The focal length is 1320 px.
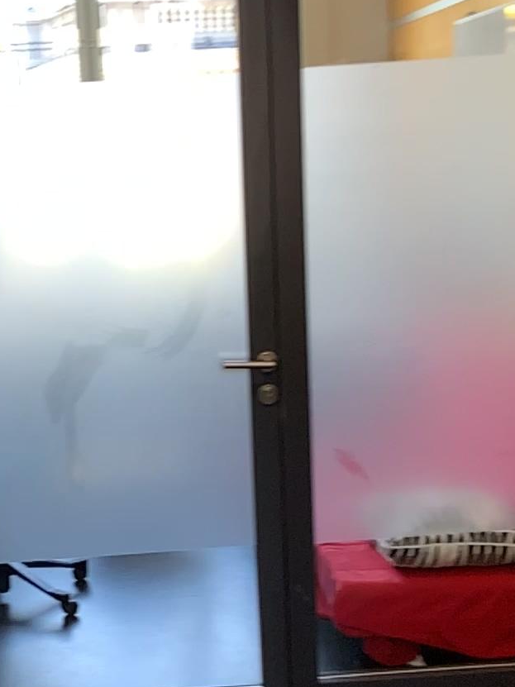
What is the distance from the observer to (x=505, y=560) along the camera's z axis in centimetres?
370

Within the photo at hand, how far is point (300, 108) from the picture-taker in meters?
3.41

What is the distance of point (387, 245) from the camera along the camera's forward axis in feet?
11.4

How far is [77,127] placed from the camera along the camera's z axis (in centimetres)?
336

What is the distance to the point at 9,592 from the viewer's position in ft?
11.5

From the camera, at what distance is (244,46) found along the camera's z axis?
334 cm

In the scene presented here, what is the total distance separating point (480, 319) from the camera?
11.6ft

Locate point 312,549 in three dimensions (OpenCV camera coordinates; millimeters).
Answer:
(153, 562, 3597)

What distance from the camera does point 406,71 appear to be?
346 cm

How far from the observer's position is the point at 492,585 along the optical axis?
12.1ft

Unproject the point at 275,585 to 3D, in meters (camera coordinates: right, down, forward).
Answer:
(0.05, 0.66, 3.56)
